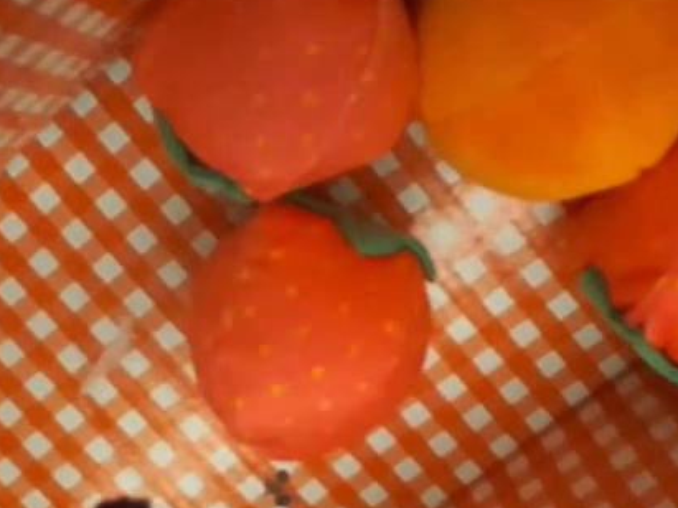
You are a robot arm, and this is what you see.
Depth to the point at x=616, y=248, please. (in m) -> 0.246 metres.
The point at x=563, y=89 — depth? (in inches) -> 8.9 inches.
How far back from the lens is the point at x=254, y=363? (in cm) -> 23.3 centimetres.
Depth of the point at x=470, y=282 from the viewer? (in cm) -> 28.2 centimetres.
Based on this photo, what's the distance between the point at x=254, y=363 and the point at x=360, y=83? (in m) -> 0.057 metres.
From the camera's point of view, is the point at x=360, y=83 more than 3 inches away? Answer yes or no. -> Yes.
